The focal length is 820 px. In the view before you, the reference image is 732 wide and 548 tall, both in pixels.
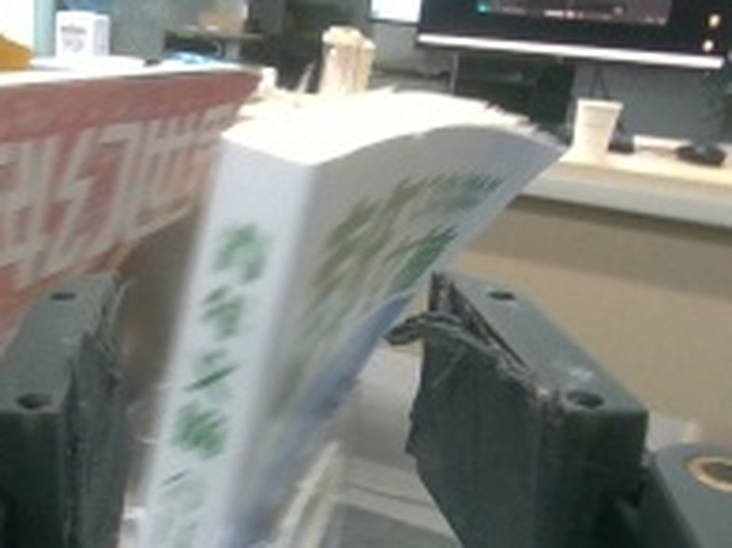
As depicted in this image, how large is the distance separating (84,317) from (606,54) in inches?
72.92

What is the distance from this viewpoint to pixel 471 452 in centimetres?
9.1

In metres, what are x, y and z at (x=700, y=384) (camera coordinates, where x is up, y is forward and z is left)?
(-0.191, 1.536, -0.559)

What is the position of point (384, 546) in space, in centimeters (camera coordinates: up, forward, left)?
(-50.8, 155.3, -3.0)

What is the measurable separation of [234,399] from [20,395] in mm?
73

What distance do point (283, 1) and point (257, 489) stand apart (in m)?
5.15

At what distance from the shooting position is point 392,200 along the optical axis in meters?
0.19

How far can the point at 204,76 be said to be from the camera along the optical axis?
0.871ft

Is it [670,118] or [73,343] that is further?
[670,118]

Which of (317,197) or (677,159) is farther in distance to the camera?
(677,159)

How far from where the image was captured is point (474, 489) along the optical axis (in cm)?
9.1

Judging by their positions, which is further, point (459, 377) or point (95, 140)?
point (95, 140)

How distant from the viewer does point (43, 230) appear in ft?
0.64

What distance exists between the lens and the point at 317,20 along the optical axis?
4960mm

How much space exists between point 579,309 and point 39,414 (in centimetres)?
152.1

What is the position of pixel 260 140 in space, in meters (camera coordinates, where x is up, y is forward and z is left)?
(0.021, 0.130, 0.017)

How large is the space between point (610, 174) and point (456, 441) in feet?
4.66

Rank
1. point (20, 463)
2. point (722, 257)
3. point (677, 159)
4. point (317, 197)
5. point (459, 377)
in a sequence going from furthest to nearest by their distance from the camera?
1. point (677, 159)
2. point (722, 257)
3. point (317, 197)
4. point (459, 377)
5. point (20, 463)

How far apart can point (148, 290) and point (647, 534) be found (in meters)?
0.23

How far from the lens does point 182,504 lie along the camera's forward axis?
149 mm

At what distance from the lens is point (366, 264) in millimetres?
194

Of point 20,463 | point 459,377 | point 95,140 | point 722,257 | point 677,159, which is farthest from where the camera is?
point 677,159

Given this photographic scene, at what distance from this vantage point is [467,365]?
92 millimetres
